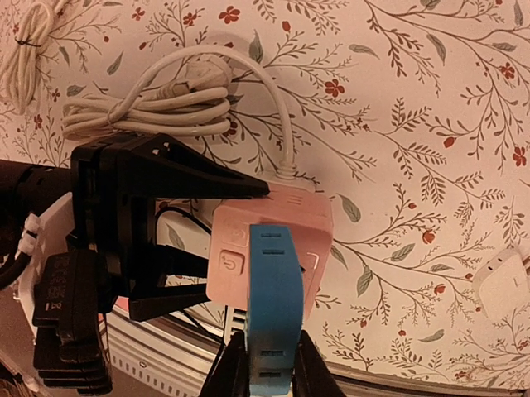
The gap from the gripper tips to the pink socket cube near 301,210 is around 2.8 inches.
